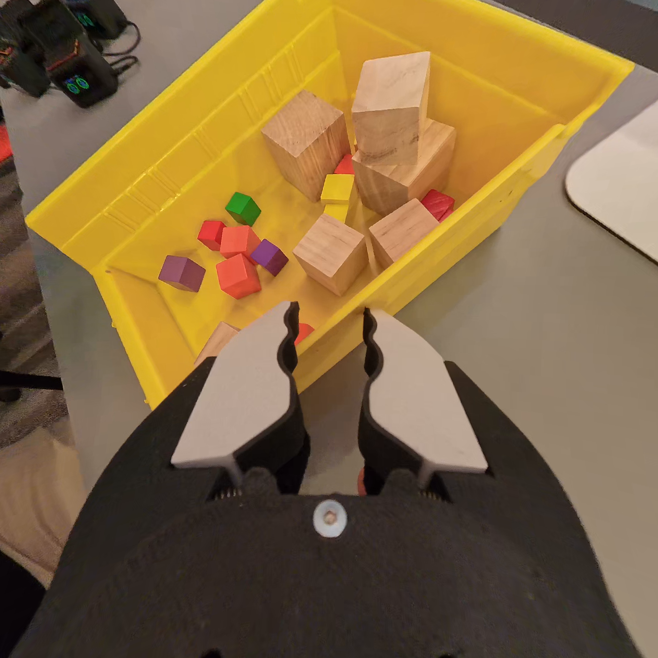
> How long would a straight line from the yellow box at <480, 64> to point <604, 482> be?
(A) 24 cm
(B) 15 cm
(A) 24 cm
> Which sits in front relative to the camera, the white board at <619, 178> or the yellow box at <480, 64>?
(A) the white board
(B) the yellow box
(B) the yellow box
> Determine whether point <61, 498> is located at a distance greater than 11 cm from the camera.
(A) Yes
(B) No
(A) Yes
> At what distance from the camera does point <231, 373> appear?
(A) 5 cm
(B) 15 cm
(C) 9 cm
(C) 9 cm
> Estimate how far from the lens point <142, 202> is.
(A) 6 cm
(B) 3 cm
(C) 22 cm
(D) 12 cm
(C) 22 cm
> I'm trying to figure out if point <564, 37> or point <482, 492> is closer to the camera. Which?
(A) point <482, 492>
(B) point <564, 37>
(A) point <482, 492>
